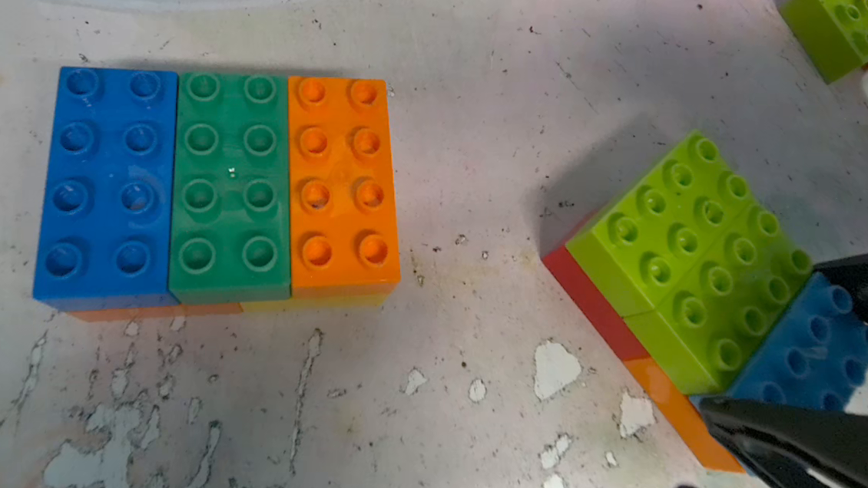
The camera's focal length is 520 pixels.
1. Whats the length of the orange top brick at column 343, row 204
6.5 cm.
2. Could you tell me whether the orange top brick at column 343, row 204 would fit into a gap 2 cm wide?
No.
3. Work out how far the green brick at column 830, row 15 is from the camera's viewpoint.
26.1 cm.
